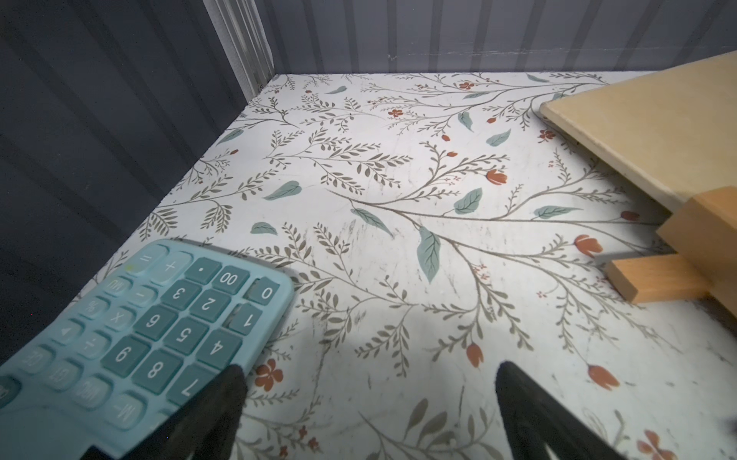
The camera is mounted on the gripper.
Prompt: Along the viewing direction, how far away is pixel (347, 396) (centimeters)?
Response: around 12.5 centimeters

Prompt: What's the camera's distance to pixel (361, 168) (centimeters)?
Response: around 22.9 centimeters

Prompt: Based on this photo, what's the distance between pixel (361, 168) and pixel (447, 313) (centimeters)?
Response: around 13.6 centimeters

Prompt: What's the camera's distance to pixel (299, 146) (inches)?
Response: around 10.1 inches

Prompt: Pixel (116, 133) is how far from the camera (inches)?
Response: around 9.7 inches

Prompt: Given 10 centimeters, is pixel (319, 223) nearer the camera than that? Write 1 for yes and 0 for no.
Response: 0

